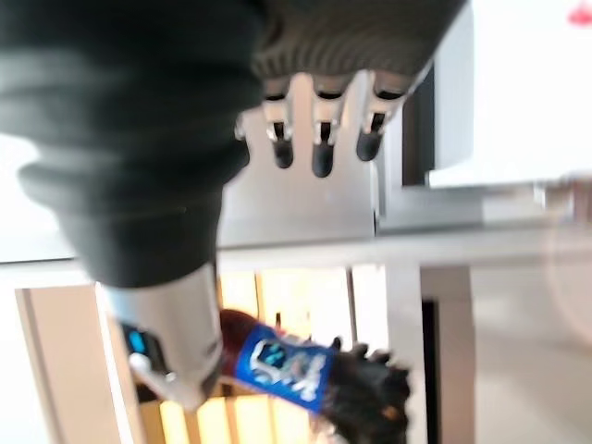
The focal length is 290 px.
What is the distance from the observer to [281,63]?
7.0cm

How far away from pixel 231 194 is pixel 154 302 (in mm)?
293

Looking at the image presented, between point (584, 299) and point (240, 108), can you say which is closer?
point (240, 108)

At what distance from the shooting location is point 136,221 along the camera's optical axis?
0.199ft

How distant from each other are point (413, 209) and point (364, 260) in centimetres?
9.6

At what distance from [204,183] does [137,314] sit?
44 mm

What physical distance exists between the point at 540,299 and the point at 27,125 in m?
0.47

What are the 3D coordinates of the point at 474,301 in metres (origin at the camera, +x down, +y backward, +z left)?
(0.079, -0.353, -0.233)

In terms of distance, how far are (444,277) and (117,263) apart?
367 mm

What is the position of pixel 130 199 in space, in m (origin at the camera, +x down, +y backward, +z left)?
(-0.007, -0.056, 0.029)

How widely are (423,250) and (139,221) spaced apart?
1.125ft

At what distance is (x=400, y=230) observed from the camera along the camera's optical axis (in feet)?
1.19

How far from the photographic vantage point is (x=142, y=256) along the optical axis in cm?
6.7

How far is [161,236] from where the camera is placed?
0.07 metres

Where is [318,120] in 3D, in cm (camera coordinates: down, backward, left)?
(-6.3, -16.0, -2.0)

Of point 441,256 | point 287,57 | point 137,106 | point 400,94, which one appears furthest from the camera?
point 441,256

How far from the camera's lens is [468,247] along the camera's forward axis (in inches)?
13.59

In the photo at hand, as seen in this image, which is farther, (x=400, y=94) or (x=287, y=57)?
(x=400, y=94)

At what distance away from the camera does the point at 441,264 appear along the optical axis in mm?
344

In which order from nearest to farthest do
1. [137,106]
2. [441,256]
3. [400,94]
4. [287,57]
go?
[137,106] → [287,57] → [400,94] → [441,256]

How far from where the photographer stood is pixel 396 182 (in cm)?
37.2

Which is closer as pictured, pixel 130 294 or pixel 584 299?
pixel 130 294

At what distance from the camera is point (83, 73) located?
0.04m
